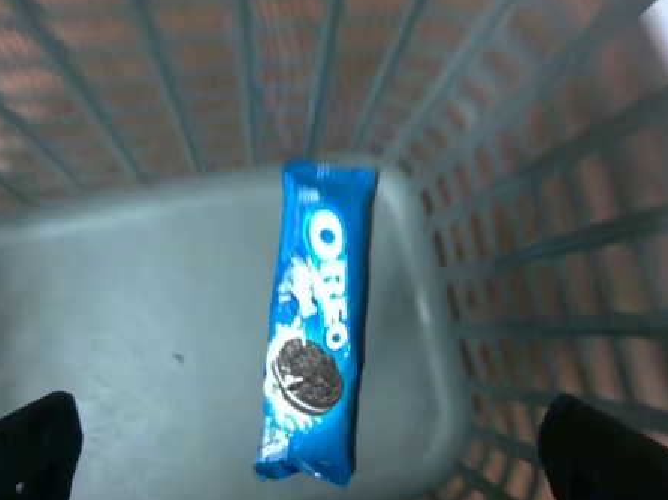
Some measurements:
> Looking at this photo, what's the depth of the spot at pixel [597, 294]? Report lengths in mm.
212
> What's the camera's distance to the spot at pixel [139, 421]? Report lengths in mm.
304
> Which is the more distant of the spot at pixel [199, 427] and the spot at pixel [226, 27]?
spot at pixel [199, 427]
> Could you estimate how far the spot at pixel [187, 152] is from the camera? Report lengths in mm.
290
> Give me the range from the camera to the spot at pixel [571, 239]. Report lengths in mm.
220
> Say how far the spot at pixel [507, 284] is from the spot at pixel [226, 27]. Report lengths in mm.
191
